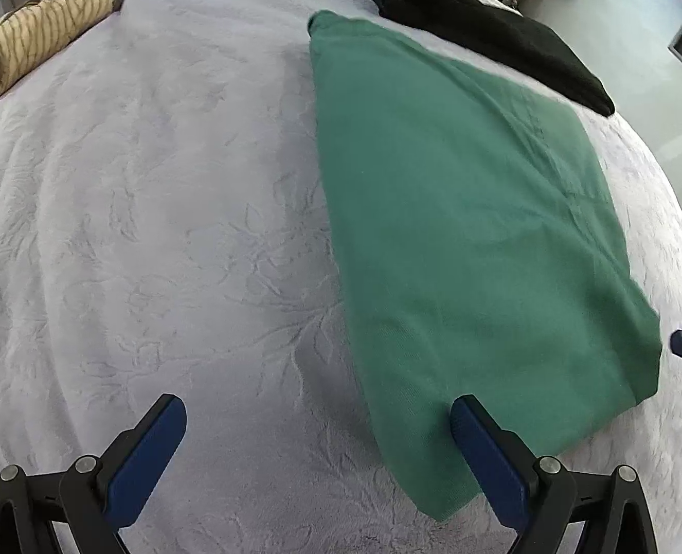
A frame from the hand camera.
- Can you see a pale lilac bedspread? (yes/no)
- Yes.
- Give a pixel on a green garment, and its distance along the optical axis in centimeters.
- (462, 221), 15.8cm
